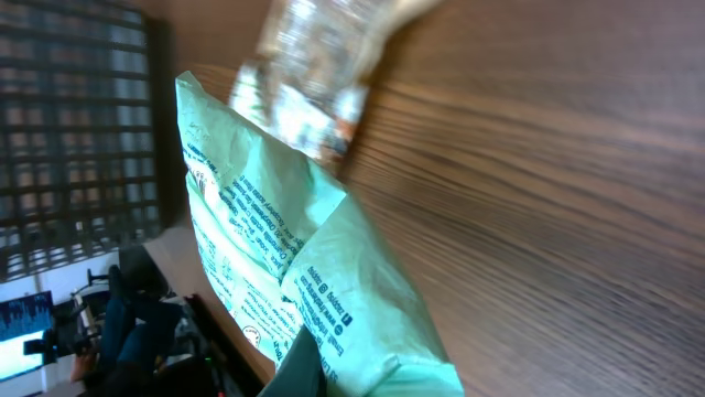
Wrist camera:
Please report the distance between the lens and pixel x=636, y=211.
0.148 meters
Please report the distance between the lens and pixel x=39, y=343.
2.358 meters
Please report the distance between the lens and pixel x=544, y=227.
0.175 meters
Please report the distance between the lens and pixel x=329, y=234.
0.082 meters
